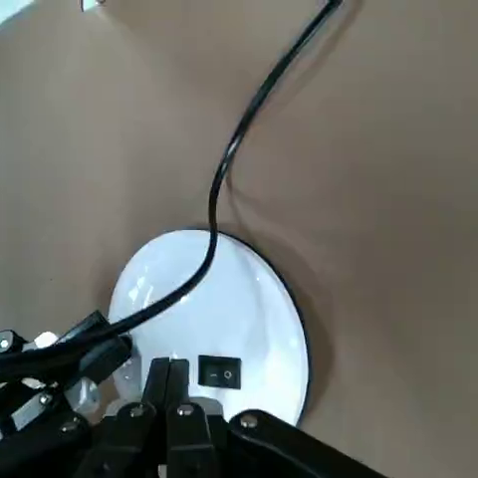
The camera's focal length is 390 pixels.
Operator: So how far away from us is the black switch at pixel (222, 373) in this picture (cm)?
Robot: Looks like 21.4 cm.
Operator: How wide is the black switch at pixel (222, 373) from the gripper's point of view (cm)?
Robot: 1.7 cm or so.
